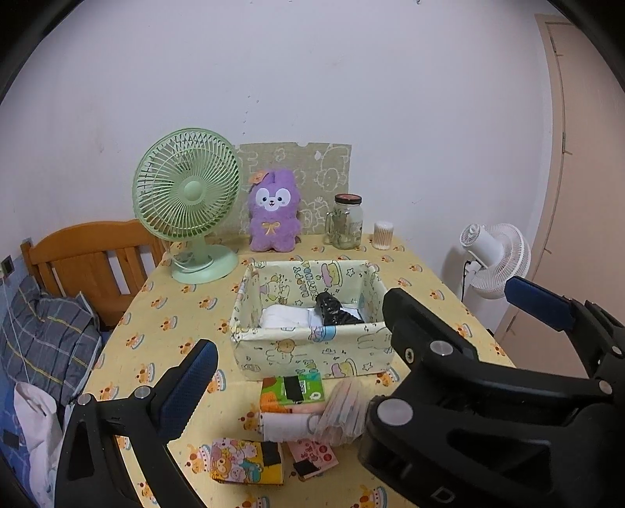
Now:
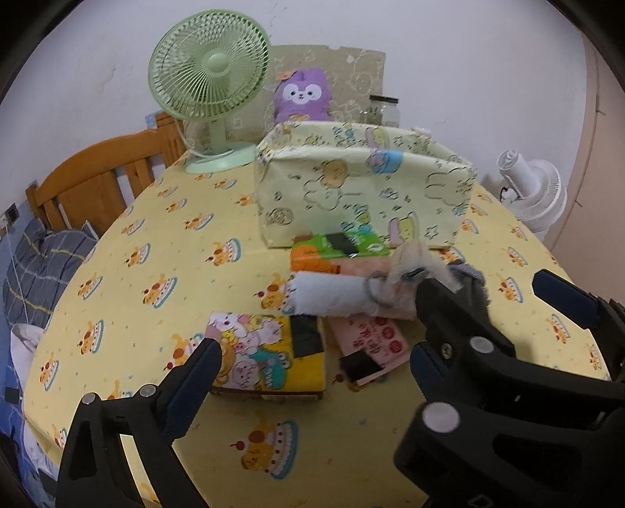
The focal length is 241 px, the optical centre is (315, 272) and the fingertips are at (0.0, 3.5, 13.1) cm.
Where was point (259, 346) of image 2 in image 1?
[244, 459]
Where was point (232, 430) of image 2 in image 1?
[233, 501]
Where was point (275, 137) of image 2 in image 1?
[244, 289]
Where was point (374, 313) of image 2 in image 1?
[313, 439]
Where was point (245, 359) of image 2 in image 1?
[237, 466]
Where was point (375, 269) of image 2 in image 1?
[315, 409]
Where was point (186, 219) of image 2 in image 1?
[179, 343]
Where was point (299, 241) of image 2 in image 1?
[265, 386]
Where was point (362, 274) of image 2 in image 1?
[307, 412]
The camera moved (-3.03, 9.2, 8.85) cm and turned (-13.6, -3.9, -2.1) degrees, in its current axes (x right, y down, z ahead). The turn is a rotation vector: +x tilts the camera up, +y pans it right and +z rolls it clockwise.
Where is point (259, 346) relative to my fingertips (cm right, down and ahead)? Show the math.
Match in image 1: (244, 459)
Lens distortion: too large to triangulate
Depth ≈ 12.9 cm
Right of the camera ≈ -3.1 cm
Down from the camera ≈ 4.2 cm
Offset = (right, down, depth) − fingertips = (-3.1, 4.2, 12.9) − (0.0, 3.5, 13.1) = (-3.1, 0.7, -0.2) cm
Between the fingers? maybe
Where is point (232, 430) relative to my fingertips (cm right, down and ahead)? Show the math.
Match in image 1: (233, 501)
Lens distortion: too large to triangulate
Depth ≈ 11.2 cm
Right of the camera ≈ -4.8 cm
Down from the camera ≈ 9.1 cm
Offset = (right, down, depth) − fingertips = (-4.8, 9.1, 11.2) − (0.0, 3.5, 13.1) = (-4.8, 5.6, -1.9) cm
Between the fingers? no
